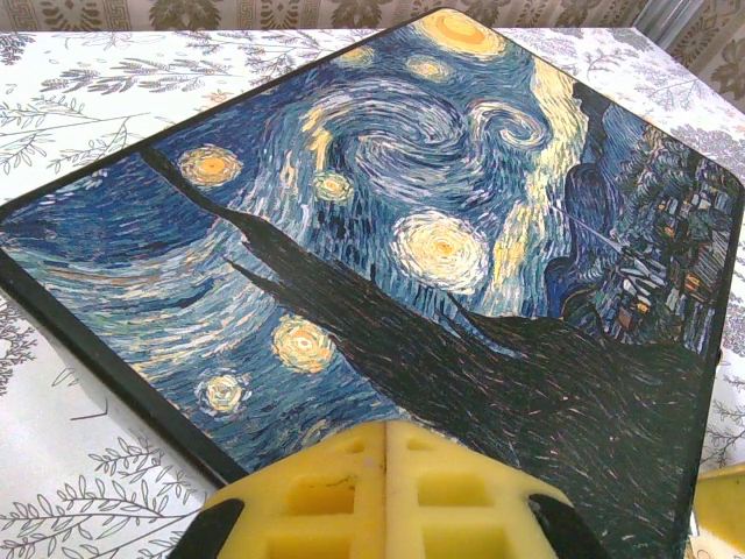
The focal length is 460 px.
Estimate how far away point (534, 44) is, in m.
0.449
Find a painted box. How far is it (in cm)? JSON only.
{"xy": [408, 233], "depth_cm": 14.1}
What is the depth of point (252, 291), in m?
0.117
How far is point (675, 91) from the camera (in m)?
0.475
